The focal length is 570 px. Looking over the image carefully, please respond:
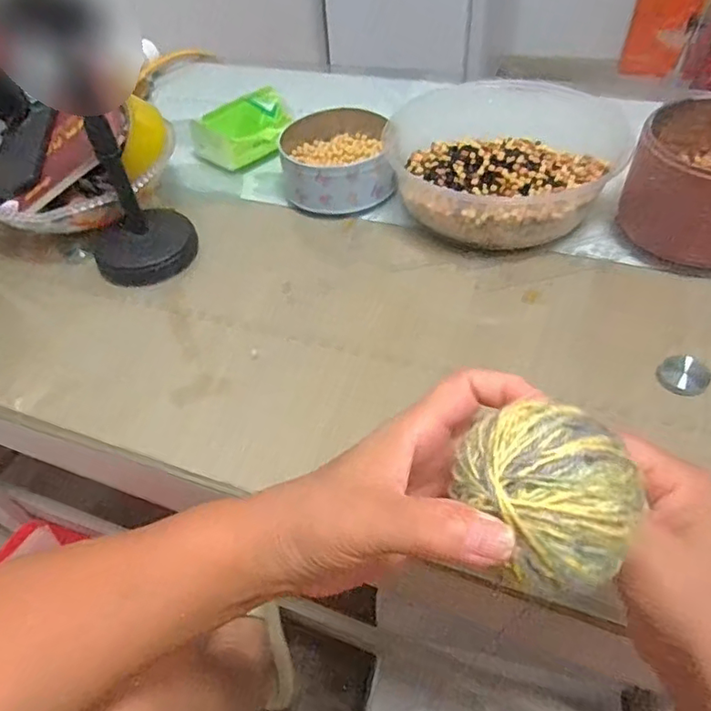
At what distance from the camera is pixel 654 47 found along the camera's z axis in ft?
6.020

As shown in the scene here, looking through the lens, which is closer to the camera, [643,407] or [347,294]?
[643,407]

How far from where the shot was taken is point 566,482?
0.647 feet

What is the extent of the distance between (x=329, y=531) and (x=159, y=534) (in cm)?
8.8

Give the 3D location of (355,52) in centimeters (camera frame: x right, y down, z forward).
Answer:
(-0.1, -93.3, 179.7)

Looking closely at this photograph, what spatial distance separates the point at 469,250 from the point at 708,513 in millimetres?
382

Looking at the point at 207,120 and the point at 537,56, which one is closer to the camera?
the point at 207,120

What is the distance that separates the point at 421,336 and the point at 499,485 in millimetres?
317

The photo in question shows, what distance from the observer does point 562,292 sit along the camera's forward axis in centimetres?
54.0

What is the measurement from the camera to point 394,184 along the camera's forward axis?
2.070 ft

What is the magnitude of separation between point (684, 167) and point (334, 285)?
32.4cm

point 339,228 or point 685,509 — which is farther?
point 339,228

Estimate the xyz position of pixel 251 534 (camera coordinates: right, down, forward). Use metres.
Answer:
(-0.046, 0.079, 0.243)

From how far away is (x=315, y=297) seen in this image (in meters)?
0.547

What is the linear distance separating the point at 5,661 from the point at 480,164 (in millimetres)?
593

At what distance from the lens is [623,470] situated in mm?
203

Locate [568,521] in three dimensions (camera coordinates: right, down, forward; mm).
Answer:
(73, 57, 194)

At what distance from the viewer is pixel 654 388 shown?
0.462 meters

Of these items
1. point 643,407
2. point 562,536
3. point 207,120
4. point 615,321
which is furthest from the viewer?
point 207,120

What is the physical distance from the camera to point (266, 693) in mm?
624

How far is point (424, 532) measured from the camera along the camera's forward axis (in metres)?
0.201

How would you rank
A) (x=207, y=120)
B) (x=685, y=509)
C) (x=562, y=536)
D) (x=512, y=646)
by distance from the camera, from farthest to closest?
(x=512, y=646) → (x=207, y=120) → (x=685, y=509) → (x=562, y=536)

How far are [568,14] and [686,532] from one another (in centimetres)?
200.7
